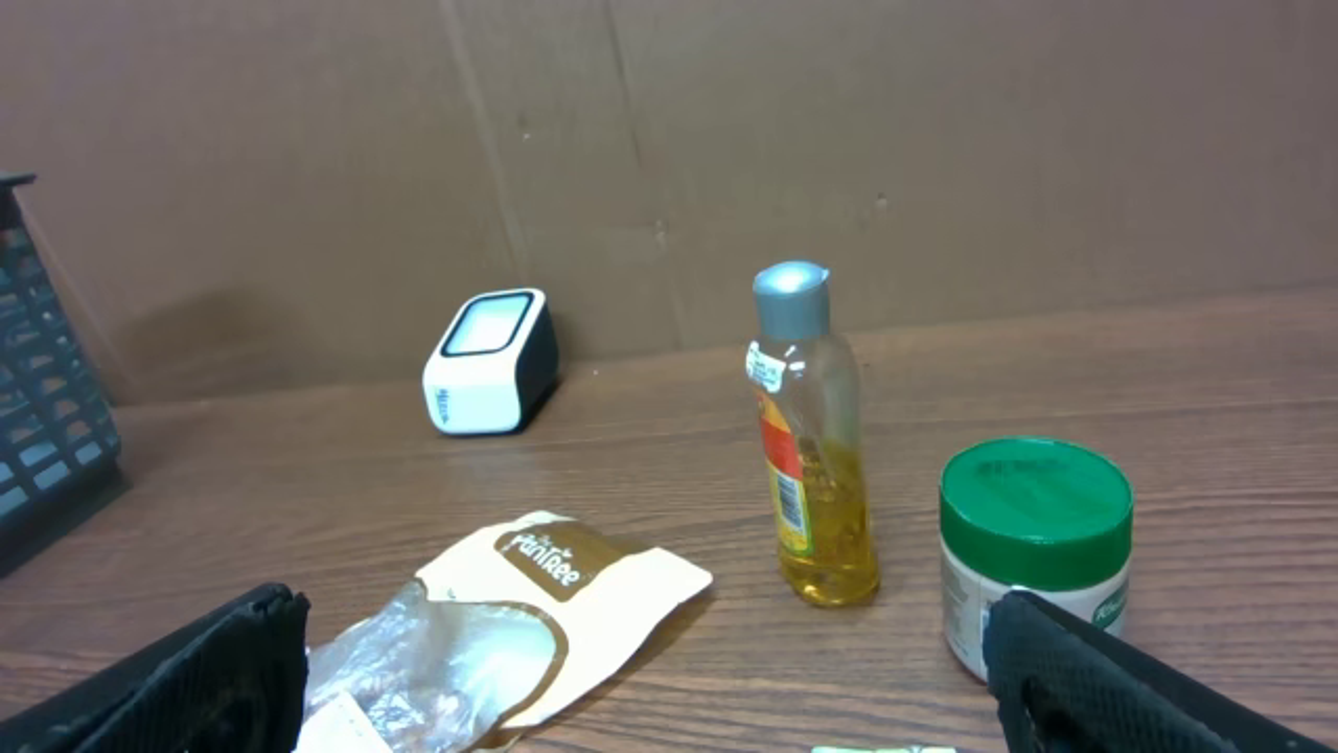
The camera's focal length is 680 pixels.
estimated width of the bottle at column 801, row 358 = 4 cm.
